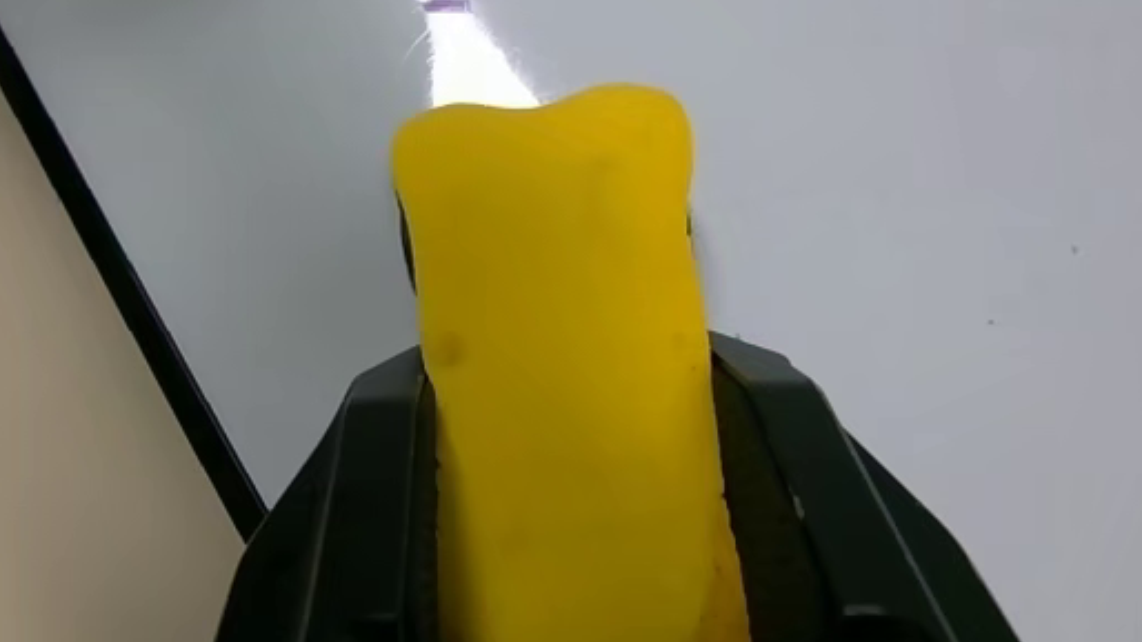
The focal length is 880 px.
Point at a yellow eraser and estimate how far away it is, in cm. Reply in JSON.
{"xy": [587, 560], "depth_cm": 7.9}
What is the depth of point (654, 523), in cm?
8.0
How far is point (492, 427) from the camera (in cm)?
8.4
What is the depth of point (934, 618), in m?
0.061
